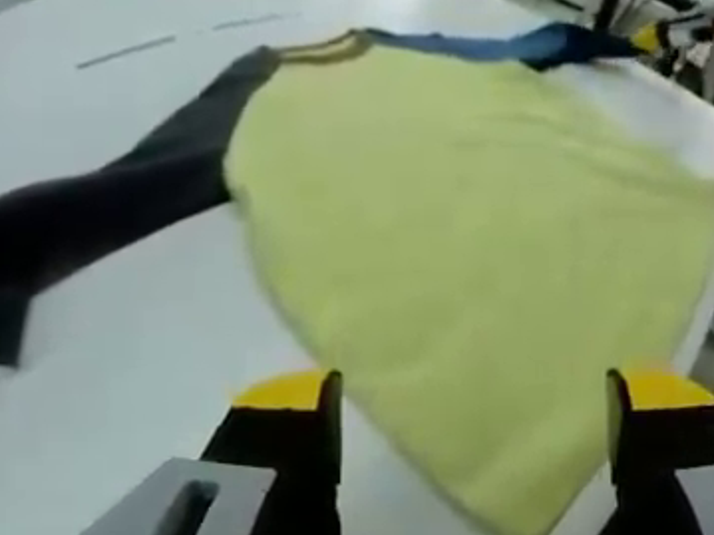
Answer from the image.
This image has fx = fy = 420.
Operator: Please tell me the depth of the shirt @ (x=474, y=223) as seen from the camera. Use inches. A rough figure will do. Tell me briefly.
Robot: Approximately 9 in.
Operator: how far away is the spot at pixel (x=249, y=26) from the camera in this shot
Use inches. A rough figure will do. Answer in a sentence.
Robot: I'd say 17 in.
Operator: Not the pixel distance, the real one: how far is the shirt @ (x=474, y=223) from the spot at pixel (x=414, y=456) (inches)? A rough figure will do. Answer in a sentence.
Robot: I'd say 6 in.
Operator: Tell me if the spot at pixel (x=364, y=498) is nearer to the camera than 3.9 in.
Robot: No
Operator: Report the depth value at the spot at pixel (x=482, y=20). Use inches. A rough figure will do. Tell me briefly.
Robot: 21 in from the camera.
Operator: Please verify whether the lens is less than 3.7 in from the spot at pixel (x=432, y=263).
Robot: No
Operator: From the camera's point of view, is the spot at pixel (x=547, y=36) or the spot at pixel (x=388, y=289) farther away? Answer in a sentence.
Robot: I think the spot at pixel (x=547, y=36).
